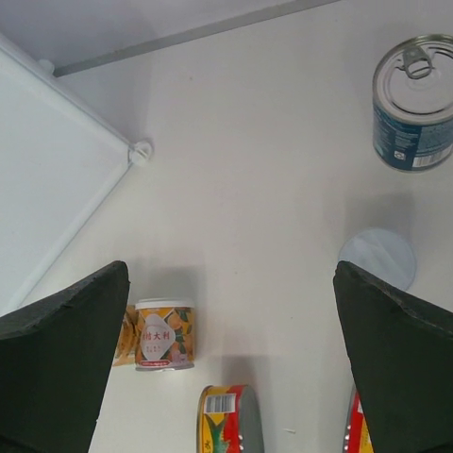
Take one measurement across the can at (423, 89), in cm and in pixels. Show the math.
Actual size ≈ 12.9 cm
Endpoints: (389, 165), (448, 35)
Apparent size = √((448 − 389)² + (165 − 35)²) = 143 px
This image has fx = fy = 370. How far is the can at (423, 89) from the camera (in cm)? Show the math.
Depth = focal length × actual size / apparent size = 370 × 12.9 / 143 = 33.4 cm
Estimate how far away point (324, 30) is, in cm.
48.6
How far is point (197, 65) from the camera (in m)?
0.544
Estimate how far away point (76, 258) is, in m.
0.527
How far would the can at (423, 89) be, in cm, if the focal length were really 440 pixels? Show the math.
Depth = focal length × actual size / apparent size = 440 × 12.9 / 143 = 39.7 cm
